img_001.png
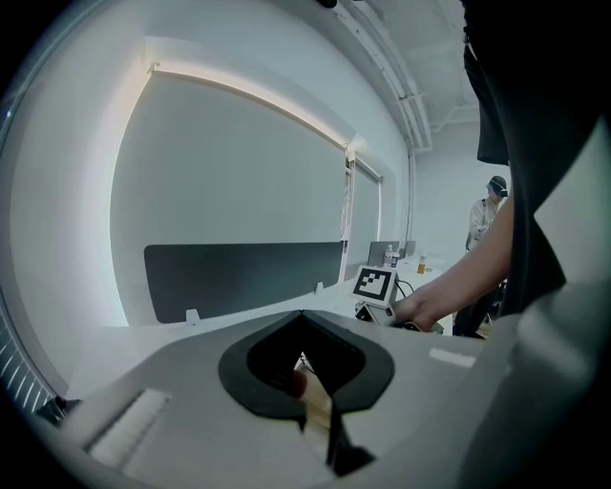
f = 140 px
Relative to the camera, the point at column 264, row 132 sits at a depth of 0.616 m.
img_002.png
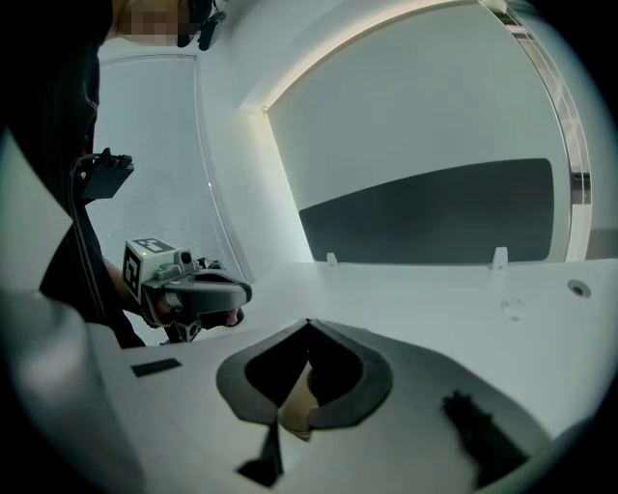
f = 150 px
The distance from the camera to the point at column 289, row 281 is 0.579 m.
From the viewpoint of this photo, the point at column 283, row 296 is 0.474 m away.
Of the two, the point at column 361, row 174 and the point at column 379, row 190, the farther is the point at column 361, row 174.
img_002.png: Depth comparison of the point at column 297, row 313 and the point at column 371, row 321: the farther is the point at column 297, row 313.
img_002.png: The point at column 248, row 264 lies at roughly 0.715 m from the camera.
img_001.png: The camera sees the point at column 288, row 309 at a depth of 0.522 m.
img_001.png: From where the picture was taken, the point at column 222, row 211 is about 0.550 m away.
